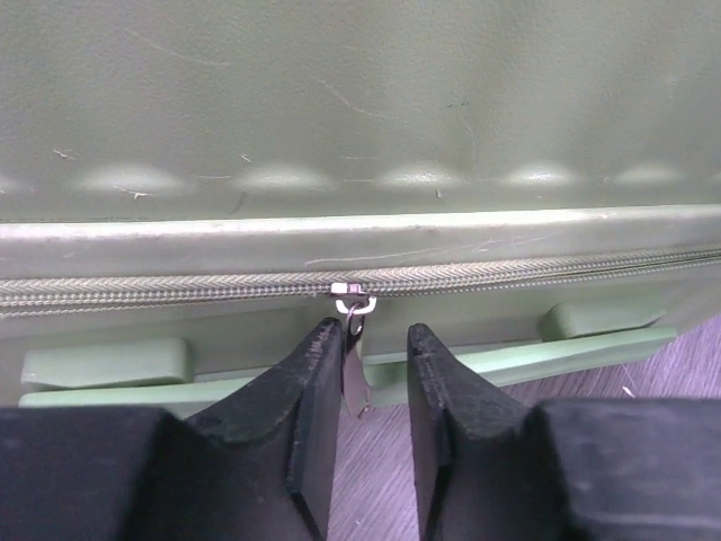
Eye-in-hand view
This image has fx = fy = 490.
How far does pixel (662,493) lie from the point of view of this shot, in inches?
1.2 in
How far does pixel (50,49) lie from the point of view of this shot, in inches?
3.0 in
How far does pixel (381,254) lie from the point of view of this shot, in inches?
4.8 in
How far does pixel (495,125) lie from the point of view of this shot, in inches?
4.0 in
How far does pixel (693,76) lie from the point of view of this shot, in inches?
3.9 in
